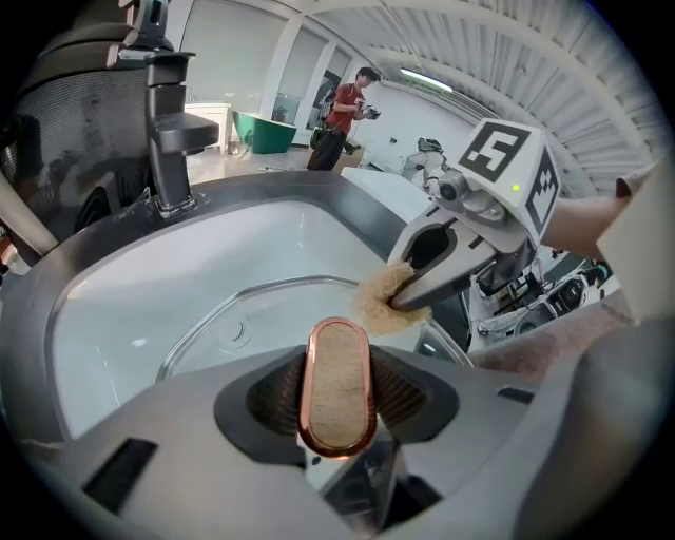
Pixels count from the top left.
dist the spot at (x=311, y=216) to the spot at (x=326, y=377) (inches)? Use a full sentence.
As the crow flies, the spot at (x=311, y=216) to the spot at (x=326, y=377) is 10.5 in.
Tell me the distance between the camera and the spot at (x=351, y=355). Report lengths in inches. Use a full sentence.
The depth at the spot at (x=351, y=355) is 3.4 in.
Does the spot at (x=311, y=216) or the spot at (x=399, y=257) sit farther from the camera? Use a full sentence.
Between the spot at (x=399, y=257) and the spot at (x=311, y=216), the one that lies farther from the camera is the spot at (x=311, y=216).
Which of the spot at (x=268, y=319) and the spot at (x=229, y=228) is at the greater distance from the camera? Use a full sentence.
Of the spot at (x=268, y=319) and the spot at (x=229, y=228), the one farther from the camera is the spot at (x=268, y=319).
